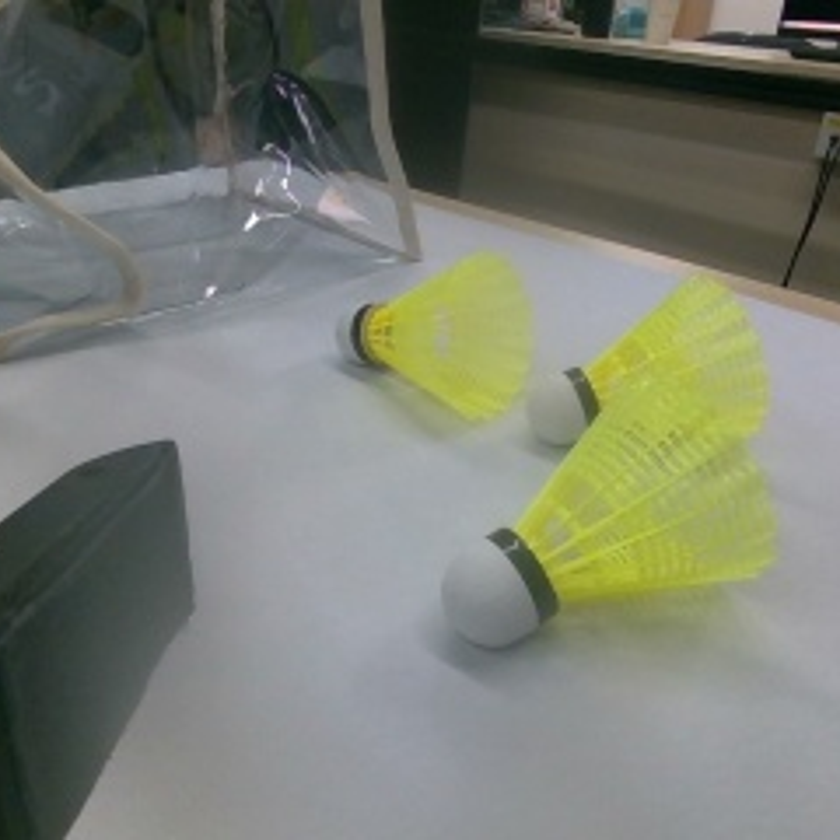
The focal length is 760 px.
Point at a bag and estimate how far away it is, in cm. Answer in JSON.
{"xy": [166, 113], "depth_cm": 33.9}
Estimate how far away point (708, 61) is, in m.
1.39
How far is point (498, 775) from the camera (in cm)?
16.5
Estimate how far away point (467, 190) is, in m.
1.85
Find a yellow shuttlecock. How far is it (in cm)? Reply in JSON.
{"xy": [449, 334], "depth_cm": 30.7}
